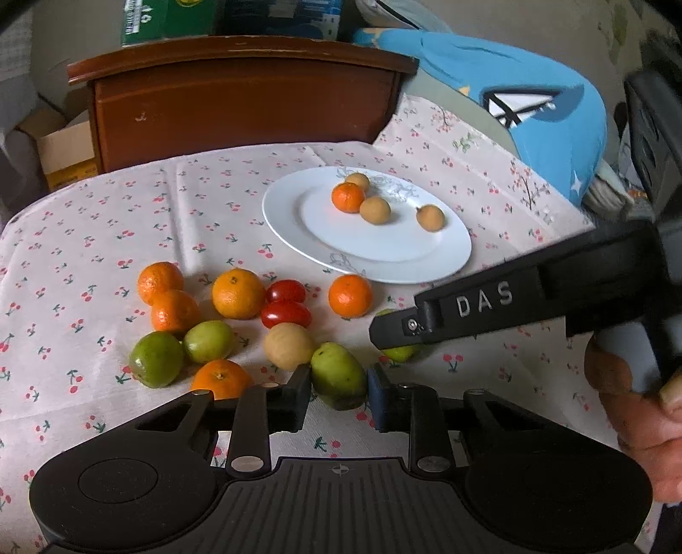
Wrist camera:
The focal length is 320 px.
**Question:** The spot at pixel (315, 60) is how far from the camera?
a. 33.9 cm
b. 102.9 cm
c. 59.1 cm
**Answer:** a

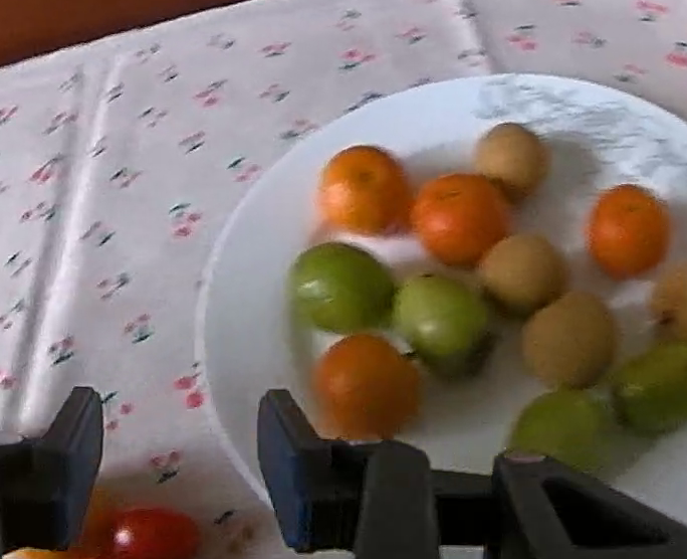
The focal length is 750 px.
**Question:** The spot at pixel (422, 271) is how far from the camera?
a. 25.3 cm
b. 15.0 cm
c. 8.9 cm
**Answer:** a

